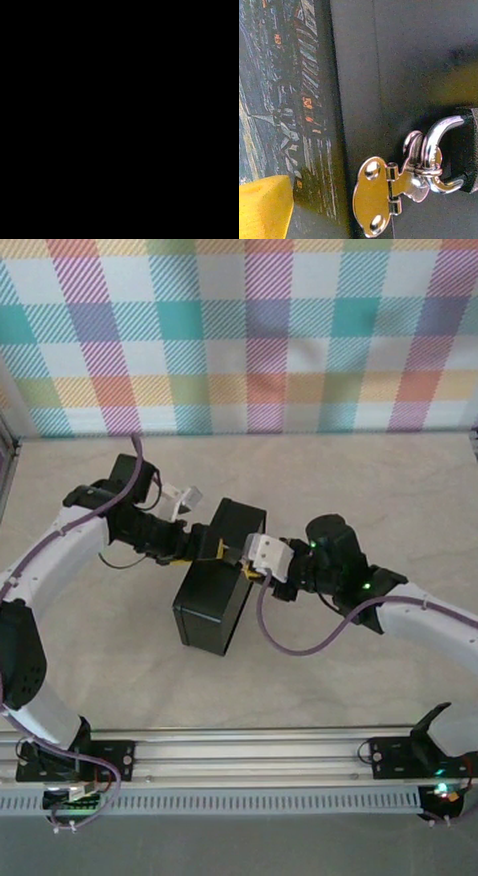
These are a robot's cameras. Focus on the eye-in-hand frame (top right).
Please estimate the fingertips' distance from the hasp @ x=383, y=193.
0.012 meters
